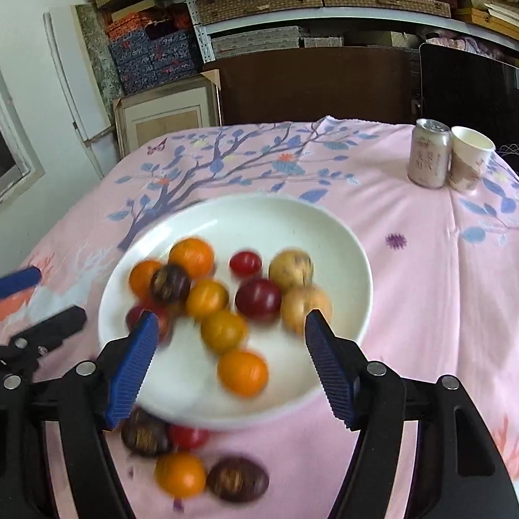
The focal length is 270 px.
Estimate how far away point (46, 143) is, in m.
1.05
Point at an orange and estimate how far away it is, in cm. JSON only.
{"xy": [242, 372], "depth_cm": 17.1}
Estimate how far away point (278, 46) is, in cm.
92.9
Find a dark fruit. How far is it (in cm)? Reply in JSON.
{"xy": [170, 283], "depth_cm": 22.3}
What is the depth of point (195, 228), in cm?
32.9
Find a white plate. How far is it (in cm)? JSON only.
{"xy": [181, 389], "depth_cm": 19.7}
